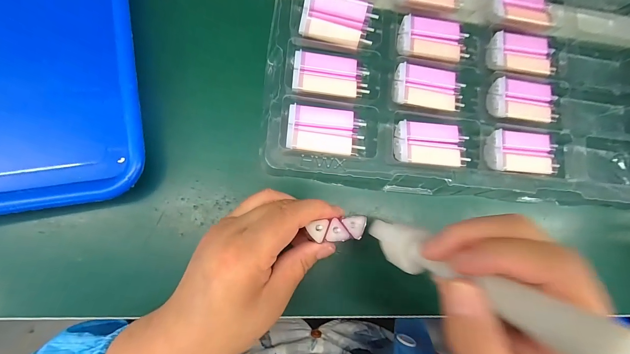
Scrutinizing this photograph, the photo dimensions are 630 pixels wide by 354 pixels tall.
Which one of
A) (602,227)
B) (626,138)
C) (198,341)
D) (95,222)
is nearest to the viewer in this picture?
(198,341)

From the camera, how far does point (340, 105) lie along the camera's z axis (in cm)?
24.8

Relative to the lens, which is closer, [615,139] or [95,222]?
[95,222]

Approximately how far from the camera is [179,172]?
0.765 ft

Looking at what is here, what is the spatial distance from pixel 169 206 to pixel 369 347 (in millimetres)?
277

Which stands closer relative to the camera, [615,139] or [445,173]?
[445,173]

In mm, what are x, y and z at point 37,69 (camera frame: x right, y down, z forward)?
(-247, -96, 249)

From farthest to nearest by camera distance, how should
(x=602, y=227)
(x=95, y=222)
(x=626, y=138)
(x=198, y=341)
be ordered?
(x=602, y=227), (x=626, y=138), (x=95, y=222), (x=198, y=341)

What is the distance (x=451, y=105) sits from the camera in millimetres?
266

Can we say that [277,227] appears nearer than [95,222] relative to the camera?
Yes

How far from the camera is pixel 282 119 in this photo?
238mm

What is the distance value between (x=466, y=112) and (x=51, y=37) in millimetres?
394

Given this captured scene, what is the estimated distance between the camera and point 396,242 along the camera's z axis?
0.594ft

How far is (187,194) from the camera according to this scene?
0.770 feet

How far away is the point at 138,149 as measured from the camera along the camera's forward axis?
0.683 ft

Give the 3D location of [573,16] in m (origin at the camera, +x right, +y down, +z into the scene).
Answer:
(0.272, -0.170, 0.294)

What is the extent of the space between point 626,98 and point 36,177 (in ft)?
1.90

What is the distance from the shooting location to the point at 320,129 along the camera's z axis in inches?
9.60

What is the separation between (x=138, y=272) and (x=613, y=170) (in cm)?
48.2

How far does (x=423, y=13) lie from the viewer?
10.71 inches

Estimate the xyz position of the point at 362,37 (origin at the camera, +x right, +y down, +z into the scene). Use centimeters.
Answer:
(4.5, -13.3, 26.5)

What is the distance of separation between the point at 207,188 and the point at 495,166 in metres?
0.26

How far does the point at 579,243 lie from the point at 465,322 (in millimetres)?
432
